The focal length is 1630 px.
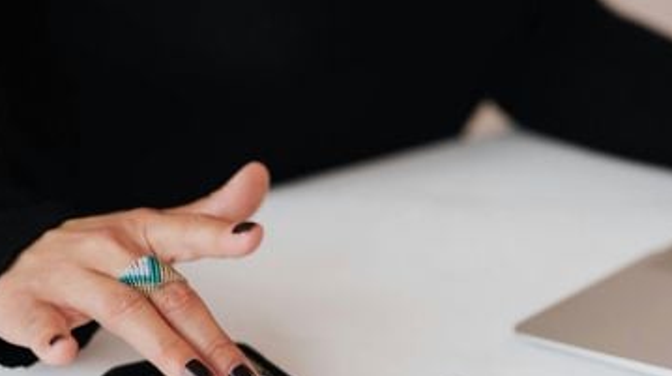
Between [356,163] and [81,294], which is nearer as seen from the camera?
[81,294]

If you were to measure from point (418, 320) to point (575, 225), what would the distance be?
7.6 inches

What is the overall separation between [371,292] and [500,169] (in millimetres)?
265

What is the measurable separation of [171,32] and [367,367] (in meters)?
0.40

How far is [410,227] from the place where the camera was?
41.8 inches

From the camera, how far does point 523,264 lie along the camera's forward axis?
99 cm

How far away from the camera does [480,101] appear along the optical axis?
1.33 metres

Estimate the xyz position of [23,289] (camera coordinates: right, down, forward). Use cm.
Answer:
(-15, 5, 83)

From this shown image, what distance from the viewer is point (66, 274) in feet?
2.68

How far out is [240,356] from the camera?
0.79 m

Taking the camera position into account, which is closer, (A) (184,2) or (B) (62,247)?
(B) (62,247)

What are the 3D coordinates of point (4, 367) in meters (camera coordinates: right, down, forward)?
(-0.17, 0.09, 0.85)

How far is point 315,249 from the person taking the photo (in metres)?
1.03

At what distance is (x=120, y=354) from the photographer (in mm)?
873

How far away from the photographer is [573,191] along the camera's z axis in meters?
1.13

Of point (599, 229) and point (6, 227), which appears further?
point (599, 229)

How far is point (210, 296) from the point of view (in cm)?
95

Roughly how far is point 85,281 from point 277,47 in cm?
39

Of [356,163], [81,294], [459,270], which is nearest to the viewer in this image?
[81,294]

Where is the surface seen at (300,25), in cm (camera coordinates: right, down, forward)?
(-2, -11, 116)

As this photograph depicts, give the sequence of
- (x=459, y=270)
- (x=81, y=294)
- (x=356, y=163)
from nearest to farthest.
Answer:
(x=81, y=294) < (x=459, y=270) < (x=356, y=163)

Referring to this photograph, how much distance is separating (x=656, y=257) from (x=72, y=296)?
0.36 m

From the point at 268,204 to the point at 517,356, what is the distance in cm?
31
